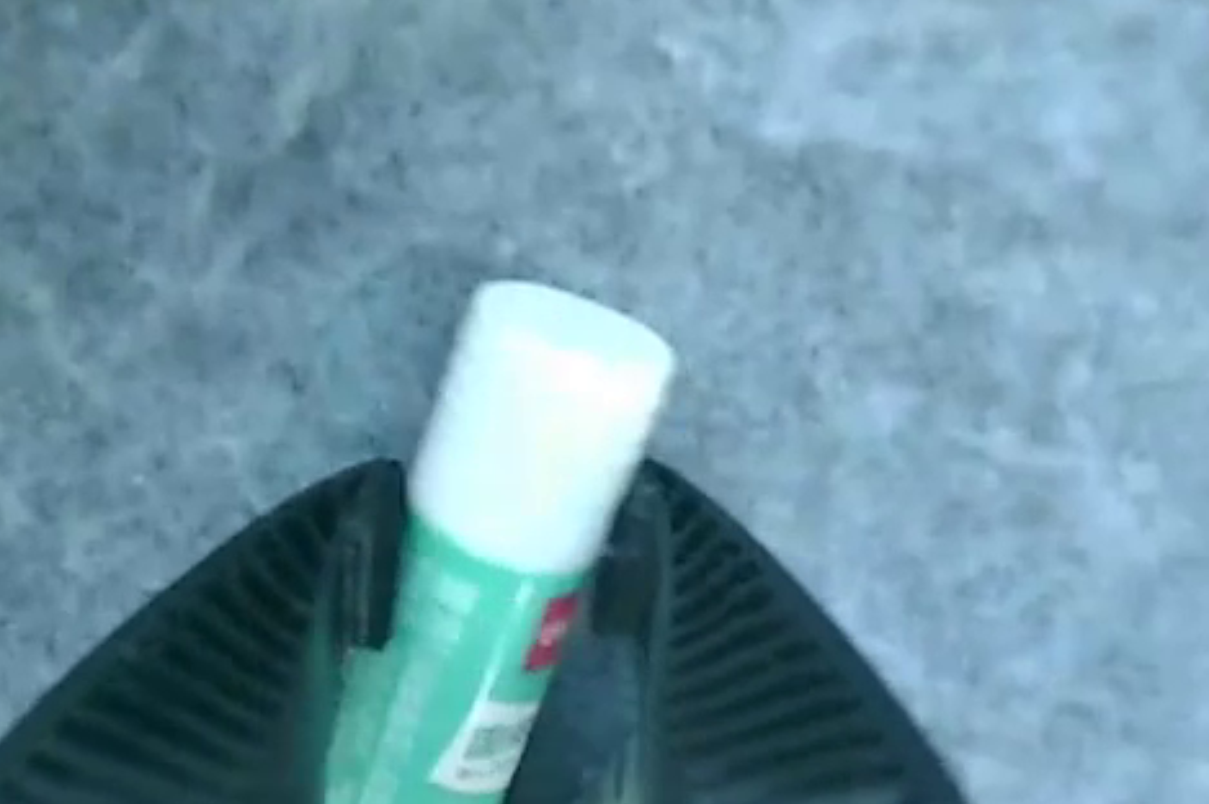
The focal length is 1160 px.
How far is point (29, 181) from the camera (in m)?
0.124
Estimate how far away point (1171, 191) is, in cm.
10.7
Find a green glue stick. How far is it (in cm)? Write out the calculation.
Location: (506, 526)
Edge pixels: (402, 575), (565, 632)
Apparent size = √((565 − 402)² + (632 − 575)²) = 173 px
Physical size ≈ 1.7 cm
Depth = focal length × physical size / apparent size = 1160 × 1.7 / 173 = 11.4 cm
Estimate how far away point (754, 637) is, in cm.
9.6
